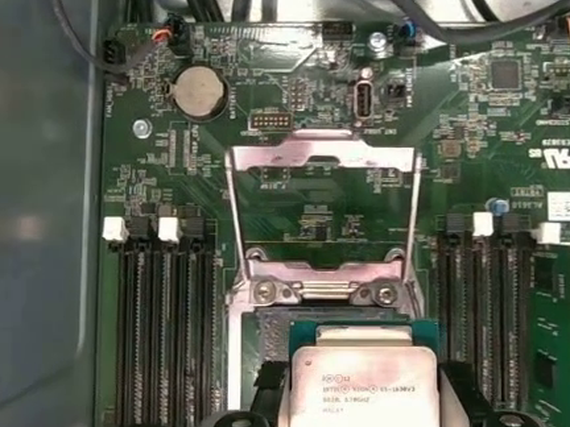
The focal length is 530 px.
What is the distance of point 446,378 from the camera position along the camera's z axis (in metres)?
0.14

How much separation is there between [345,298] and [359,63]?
9.3 cm

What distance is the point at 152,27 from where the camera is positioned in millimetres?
215

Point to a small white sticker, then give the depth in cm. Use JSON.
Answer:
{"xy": [562, 206], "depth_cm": 19.7}

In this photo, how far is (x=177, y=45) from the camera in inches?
8.01

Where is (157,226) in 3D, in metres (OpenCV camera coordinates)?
(-0.049, 0.005, 0.209)

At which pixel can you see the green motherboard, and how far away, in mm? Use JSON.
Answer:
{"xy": [509, 121], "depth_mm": 200}

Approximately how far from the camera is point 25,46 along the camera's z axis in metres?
0.17

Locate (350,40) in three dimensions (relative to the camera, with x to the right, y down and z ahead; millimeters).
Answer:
(26, -70, 206)

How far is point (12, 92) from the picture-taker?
0.16 m

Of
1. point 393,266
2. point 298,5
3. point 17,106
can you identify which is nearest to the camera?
point 17,106

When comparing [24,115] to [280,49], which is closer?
[24,115]

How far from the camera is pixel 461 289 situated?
0.651 feet

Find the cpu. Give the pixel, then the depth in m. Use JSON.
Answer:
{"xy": [358, 418], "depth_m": 0.155}

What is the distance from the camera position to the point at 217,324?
0.21 m

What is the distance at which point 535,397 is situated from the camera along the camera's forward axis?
0.618ft

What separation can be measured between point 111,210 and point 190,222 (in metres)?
0.03

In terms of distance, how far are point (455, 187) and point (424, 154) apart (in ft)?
0.06

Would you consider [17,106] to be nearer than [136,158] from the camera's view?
Yes

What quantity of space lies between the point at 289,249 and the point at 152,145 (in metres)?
0.07
